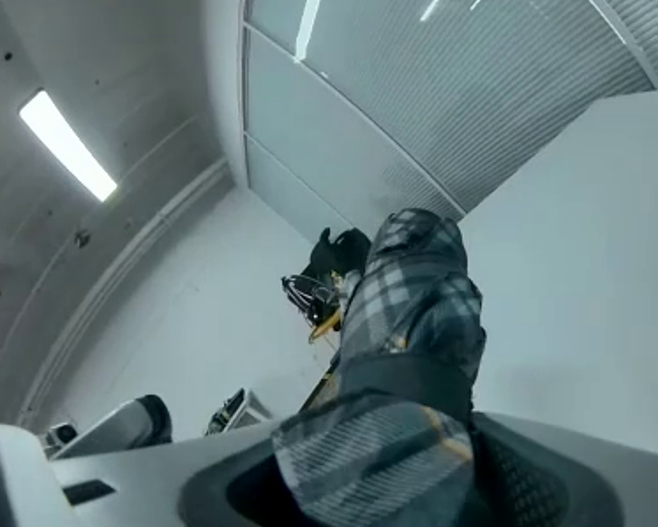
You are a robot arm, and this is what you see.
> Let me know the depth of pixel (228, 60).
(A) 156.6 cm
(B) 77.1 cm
(A) 156.6 cm
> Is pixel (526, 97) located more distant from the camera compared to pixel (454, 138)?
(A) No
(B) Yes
(A) No
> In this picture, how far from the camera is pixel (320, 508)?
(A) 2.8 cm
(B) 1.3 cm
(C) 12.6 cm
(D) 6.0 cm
(D) 6.0 cm
